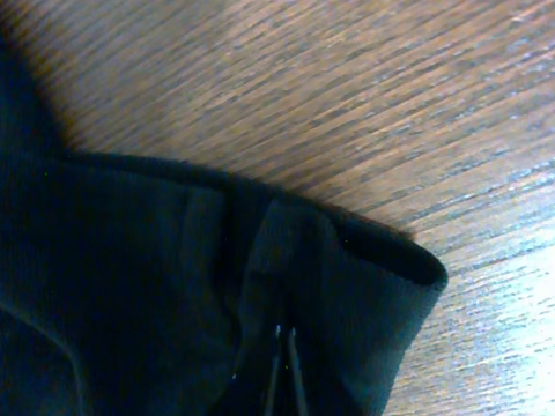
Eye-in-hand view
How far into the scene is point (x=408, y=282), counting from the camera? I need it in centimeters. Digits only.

8.6

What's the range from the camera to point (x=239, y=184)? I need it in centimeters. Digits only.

9.5

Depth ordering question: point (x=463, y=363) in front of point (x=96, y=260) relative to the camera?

yep

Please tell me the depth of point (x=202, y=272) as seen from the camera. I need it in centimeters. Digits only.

9.8

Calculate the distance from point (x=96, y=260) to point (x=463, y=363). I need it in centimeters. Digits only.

10.1

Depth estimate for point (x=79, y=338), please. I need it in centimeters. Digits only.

11.4

